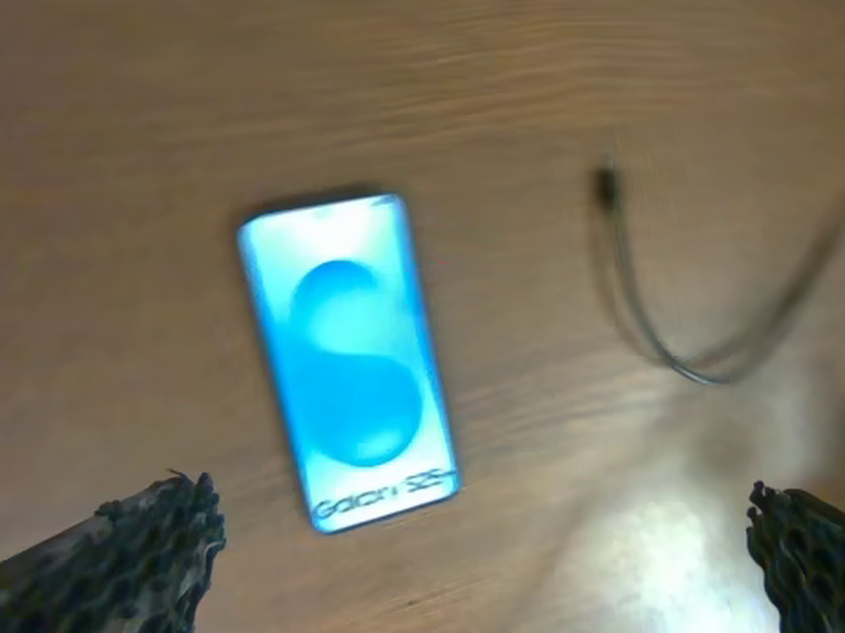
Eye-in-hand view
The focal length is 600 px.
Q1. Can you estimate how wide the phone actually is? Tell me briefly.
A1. Best guess: 77 millimeters.

